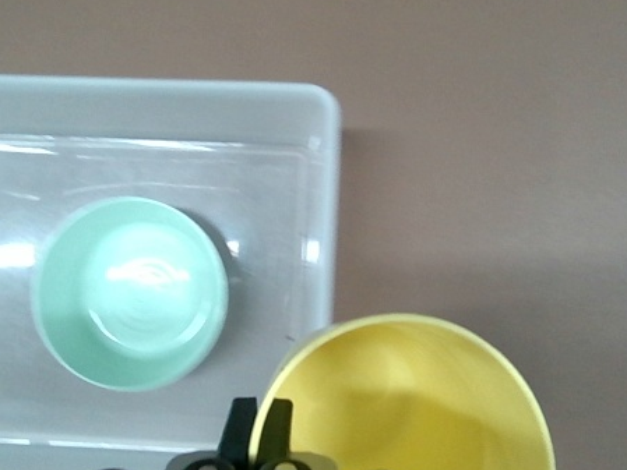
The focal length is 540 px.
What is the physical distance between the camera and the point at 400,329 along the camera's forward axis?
183mm

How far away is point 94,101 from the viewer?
0.300 m

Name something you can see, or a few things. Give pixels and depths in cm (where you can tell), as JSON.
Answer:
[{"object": "cup", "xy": [422, 430], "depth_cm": 19.1}, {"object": "box wall", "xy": [317, 186]}, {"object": "bowl", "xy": [131, 293], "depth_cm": 37.2}]

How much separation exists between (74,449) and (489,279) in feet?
1.022

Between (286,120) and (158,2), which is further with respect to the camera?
(158,2)

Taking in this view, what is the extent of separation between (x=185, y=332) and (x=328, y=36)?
0.758 ft

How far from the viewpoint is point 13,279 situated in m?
0.370

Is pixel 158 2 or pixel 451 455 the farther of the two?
pixel 158 2

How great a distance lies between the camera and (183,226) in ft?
1.207

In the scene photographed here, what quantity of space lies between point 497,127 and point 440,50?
6.7 centimetres

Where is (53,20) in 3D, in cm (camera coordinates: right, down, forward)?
(-18.6, -15.4, 38.0)

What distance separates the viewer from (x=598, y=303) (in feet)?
1.248

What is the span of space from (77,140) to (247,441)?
309 mm

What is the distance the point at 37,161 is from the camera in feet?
1.227

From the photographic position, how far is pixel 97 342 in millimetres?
362

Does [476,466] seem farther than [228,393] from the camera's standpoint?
No

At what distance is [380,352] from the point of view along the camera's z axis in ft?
0.658

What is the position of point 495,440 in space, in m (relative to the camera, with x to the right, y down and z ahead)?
(0.055, 0.062, 0.163)
